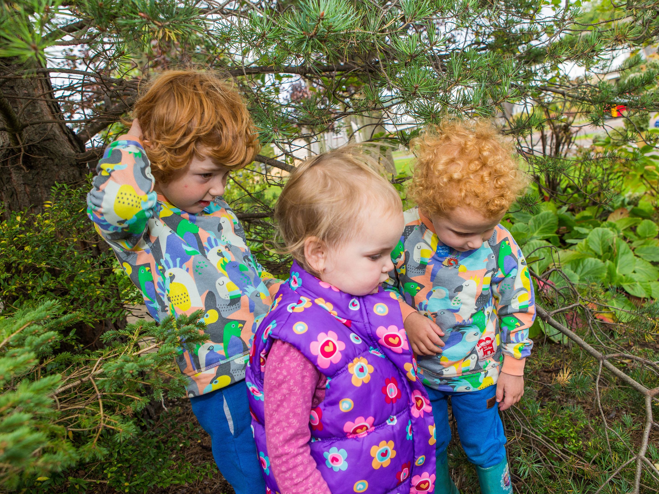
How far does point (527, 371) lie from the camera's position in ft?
7.74

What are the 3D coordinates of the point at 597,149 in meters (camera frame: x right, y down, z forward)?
(3.38, -1.23, 5.57)

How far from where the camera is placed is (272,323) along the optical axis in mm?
1108

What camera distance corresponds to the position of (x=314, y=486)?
3.52 feet

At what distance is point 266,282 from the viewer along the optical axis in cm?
161

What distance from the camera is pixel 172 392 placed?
1.03m

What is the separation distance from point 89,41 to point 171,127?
1.02 feet

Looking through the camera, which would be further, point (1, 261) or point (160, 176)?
point (1, 261)

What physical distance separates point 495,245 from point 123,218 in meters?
1.14

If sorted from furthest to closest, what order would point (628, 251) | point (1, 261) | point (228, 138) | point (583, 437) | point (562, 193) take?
point (562, 193), point (628, 251), point (583, 437), point (1, 261), point (228, 138)

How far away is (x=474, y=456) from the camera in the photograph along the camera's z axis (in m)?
1.64

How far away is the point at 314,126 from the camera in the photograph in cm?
204

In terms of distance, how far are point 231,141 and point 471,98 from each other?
0.77 m

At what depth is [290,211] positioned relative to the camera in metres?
1.25

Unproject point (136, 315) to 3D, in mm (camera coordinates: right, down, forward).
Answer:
(-842, 302, 2000)

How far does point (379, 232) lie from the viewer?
3.78 ft

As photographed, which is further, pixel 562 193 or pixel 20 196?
pixel 562 193

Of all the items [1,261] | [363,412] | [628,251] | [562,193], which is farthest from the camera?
[562,193]

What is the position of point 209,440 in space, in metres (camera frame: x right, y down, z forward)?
(-0.66, 1.07, 2.52)

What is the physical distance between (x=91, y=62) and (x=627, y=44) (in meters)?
2.34

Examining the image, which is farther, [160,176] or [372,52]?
[372,52]

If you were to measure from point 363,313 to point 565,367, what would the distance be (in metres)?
1.71

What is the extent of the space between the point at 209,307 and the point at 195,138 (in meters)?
0.49
